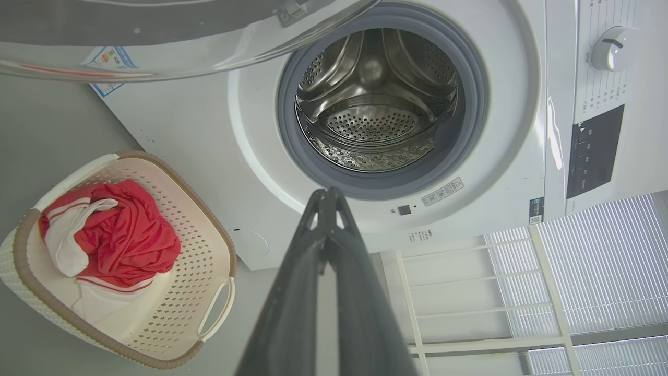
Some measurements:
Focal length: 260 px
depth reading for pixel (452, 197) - 51 centimetres
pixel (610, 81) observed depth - 35 centimetres
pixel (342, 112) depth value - 84 centimetres
